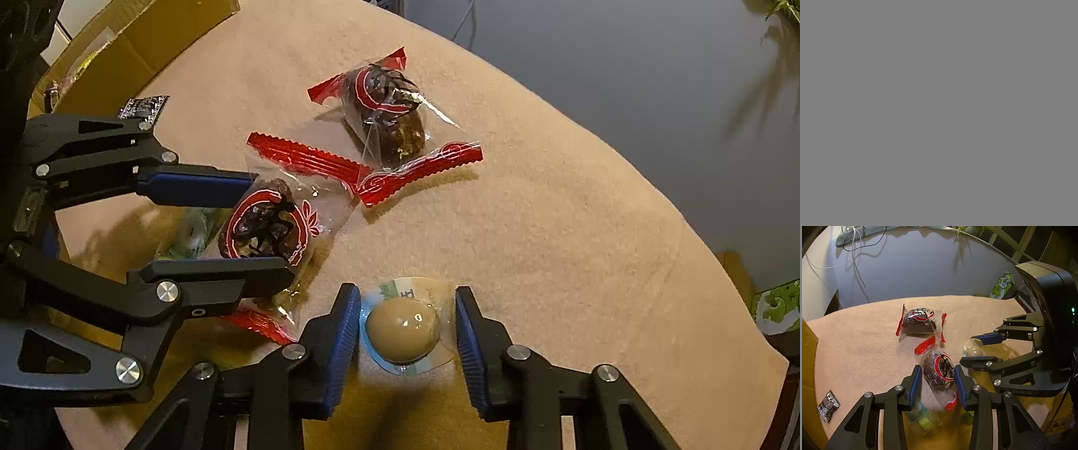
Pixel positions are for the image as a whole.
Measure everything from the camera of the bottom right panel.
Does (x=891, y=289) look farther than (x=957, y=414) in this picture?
Yes

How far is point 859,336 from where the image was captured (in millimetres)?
132

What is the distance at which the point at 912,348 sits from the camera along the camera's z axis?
14.6cm

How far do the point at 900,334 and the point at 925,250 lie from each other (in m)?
0.51

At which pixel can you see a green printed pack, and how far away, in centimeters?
[1003, 285], 64.5 centimeters

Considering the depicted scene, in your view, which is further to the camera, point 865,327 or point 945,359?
point 865,327

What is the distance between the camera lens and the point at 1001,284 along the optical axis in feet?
2.16

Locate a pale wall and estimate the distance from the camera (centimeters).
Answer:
[922, 269], 48.9 centimeters

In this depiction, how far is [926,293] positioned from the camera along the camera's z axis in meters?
0.65

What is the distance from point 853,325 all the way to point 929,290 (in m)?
0.59

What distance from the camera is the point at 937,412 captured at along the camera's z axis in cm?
10.9

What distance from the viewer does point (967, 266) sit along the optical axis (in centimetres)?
54.0

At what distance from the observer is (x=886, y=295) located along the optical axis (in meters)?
0.55

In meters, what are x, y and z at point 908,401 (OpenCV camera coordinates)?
(-0.022, 0.044, 0.067)

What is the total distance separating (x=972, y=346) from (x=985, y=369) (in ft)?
0.17

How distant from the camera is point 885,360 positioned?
12.7 cm

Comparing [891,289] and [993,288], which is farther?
[993,288]

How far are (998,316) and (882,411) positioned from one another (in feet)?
1.02

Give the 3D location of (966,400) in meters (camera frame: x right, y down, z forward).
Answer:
(0.021, 0.044, 0.068)
